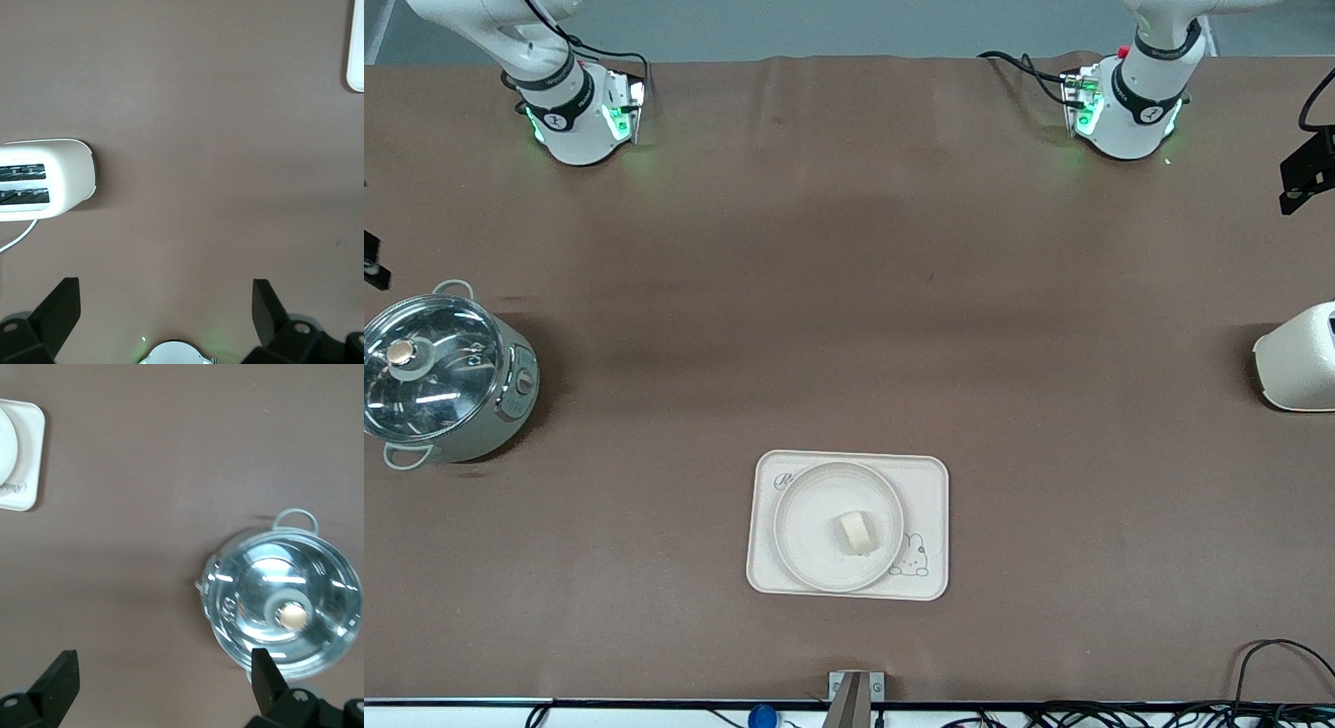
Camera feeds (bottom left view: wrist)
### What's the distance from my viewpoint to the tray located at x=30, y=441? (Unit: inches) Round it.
24

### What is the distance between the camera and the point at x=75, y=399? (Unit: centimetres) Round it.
60

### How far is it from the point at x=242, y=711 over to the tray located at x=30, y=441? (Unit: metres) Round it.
0.72

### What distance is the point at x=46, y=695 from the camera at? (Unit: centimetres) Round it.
11

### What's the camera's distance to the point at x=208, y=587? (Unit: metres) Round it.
0.49

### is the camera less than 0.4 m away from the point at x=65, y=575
no

